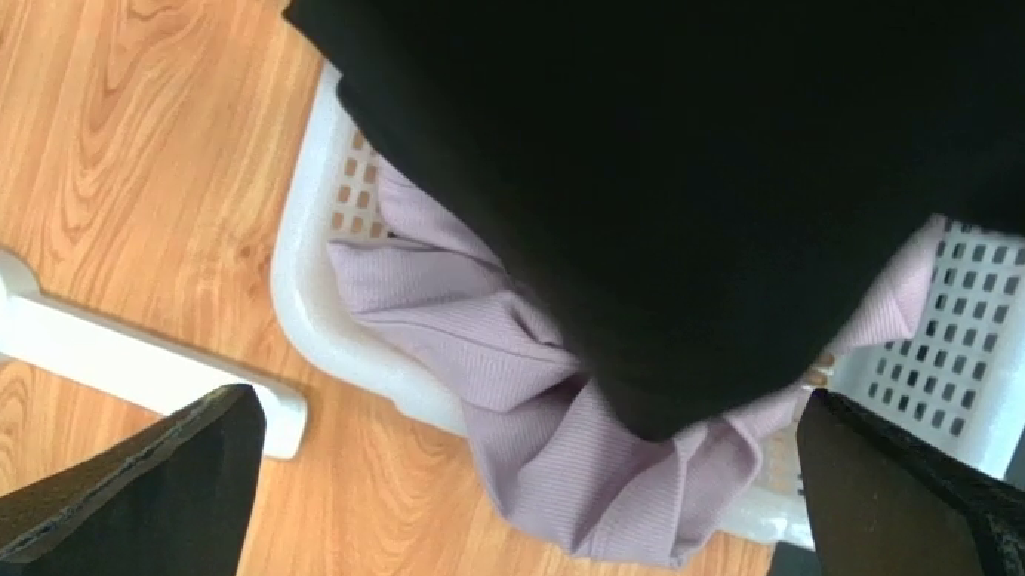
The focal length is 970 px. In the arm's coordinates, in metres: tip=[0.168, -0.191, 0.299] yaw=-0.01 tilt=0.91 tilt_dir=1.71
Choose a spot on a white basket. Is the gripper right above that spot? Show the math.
White basket: pixel (953, 382)
Where the gripper would land: (654, 348)
Offset right in the image ≈ 0.107 m
Offset up in the image ≈ -0.006 m
Image right, in the arm's axes = (cos(yaw), sin(yaw)) = (cos(-0.01), sin(-0.01)) = (1.000, -0.010)
Image up, in the arm's axes = (-sin(yaw), cos(yaw)) = (0.010, 1.000)
Move = offset right × image right + offset up × image up = 0.107 × (1.000, -0.010) + (-0.006) × (0.010, 1.000) = (0.107, -0.007) m
New position = tip + move = (0.168, -0.191) + (0.107, -0.007) = (0.275, -0.198) m
Distance to move = √(0.107² + (-0.007)²) = 0.107 m
Lined up (within 0.02 m)? 0.107 ≥ 0.02, so no
